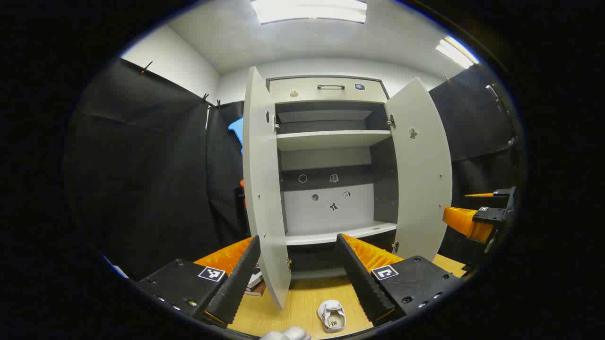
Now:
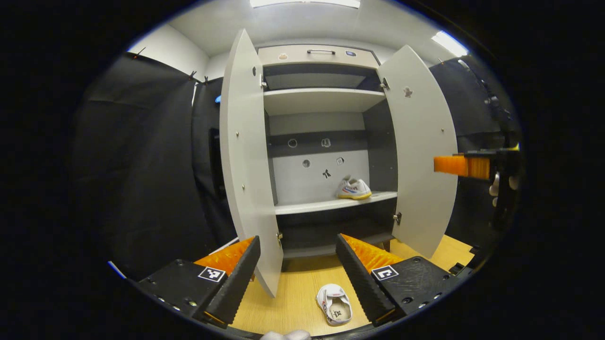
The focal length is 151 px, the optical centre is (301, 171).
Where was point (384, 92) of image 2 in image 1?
[391, 130]
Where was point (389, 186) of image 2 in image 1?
[391, 218]
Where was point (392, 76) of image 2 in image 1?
[399, 112]
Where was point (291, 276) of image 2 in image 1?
[297, 293]
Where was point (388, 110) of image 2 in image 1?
[393, 149]
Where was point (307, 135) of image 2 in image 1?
[316, 170]
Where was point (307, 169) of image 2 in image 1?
[315, 203]
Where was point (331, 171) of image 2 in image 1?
[338, 204]
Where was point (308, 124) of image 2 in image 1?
[318, 159]
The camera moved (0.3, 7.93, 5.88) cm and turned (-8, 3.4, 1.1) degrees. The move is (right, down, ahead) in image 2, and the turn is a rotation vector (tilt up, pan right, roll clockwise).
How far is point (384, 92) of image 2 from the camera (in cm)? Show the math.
Same point in image 1: (391, 130)
Lens distortion: too large to triangulate
Depth ≈ 44.7 cm
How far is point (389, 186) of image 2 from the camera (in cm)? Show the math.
Same point in image 1: (391, 218)
Lens distortion: too large to triangulate
Depth ≈ 53.7 cm
